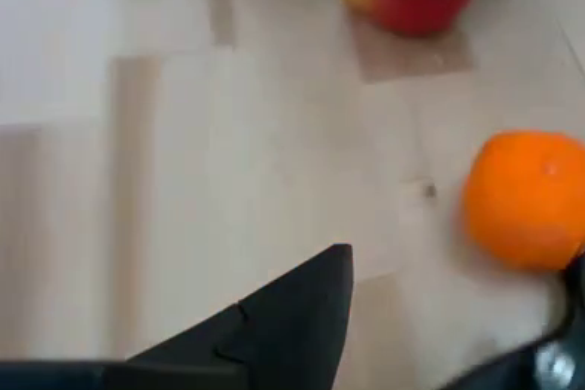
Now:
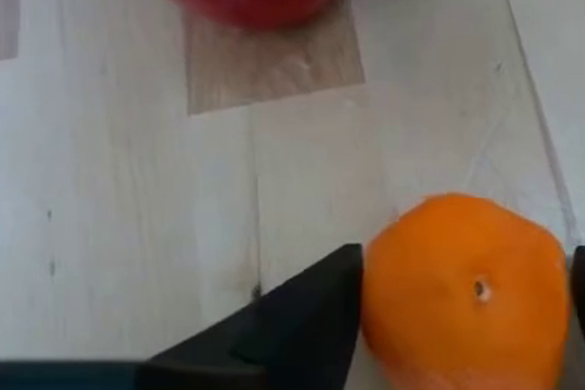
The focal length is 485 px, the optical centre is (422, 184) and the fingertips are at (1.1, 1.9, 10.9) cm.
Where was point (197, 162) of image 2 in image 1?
[375, 112]
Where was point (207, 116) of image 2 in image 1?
[377, 85]
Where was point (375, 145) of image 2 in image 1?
[492, 104]
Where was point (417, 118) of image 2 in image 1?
[516, 90]
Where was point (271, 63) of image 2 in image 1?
[416, 55]
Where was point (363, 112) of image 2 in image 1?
[480, 86]
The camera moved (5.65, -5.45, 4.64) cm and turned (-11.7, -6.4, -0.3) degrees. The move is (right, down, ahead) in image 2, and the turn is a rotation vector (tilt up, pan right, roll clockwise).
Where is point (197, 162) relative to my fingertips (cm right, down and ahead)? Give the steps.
Match in image 1: (375, 112)
Lens distortion: small
Corrected for the turn = (375, 112) rotated by (11.7, 6.4, 0.3) degrees = (429, 6)
Parallax in x = 429 - 197 = 232 px
Pixels from centre = 429 - 422 = 7 px
Depth = (focal length * move right - pixels from centre * move ahead) / parallax = (485 * 5.65 - 7 * 4.64) / 232 = (2740.25 - 32.48) / 232 = 2707.77 / 232 = 11.7 cm
Right of the camera = (x - centre x) * depth / focal length = (197 - 422) * 11.7 / 485 = -5.4 cm
Down from the camera = (y - centre y) * depth / focal length = (162 - 184) * 11.7 / 485 = -0.5 cm
From the fingertips = (right, down, depth) - fingertips = (-5.4, -0.5, 11.7) - (1.1, 1.9, 10.9) = (-6.5, -2.4, 0.8) cm
Would the fingertips close on that exact spot? no
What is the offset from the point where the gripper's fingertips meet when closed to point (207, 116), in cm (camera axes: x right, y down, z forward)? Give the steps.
Match in image 1: (377, 85)
Lens distortion: small
Corrected for the turn = (377, 85) rotated by (11.7, 6.4, 0.3) degrees = (431, -24)
Parallax in x = 431 - 207 = 224 px
Pixels from centre = 431 - 422 = 9 px
Depth = (focal length * move right - pixels from centre * move ahead) / parallax = (485 * 5.65 - 9 * 4.64) / 224 = (2740.25 - 41.76) / 224 = 2698.49 / 224 = 12.0 cm
Right of the camera = (x - centre x) * depth / focal length = (207 - 422) * 12.0 / 485 = -5.3 cm
Down from the camera = (y - centre y) * depth / focal length = (116 - 184) * 12.0 / 485 = -1.7 cm
From the fingertips = (right, down, depth) - fingertips = (-5.3, -1.7, 12.0) - (1.1, 1.9, 10.9) = (-6.4, -3.6, 1.1) cm
Would the fingertips close on that exact spot? no
